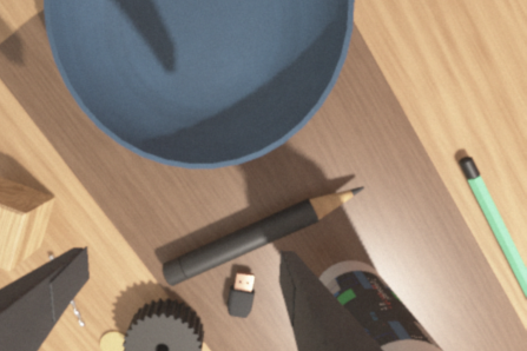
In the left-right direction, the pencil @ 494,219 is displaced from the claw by 19.2 centimeters to the right.
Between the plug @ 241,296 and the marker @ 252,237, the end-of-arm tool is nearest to the marker.
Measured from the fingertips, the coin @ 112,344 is 17.2 centimeters away.
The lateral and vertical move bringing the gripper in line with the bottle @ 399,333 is 10.0 centimeters to the right and 4.7 centimeters down.
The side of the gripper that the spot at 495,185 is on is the right.
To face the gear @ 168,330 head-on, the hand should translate 2.4 centimeters to the left and 8.9 centimeters down.
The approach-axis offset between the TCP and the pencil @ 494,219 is 9.9 centimeters.
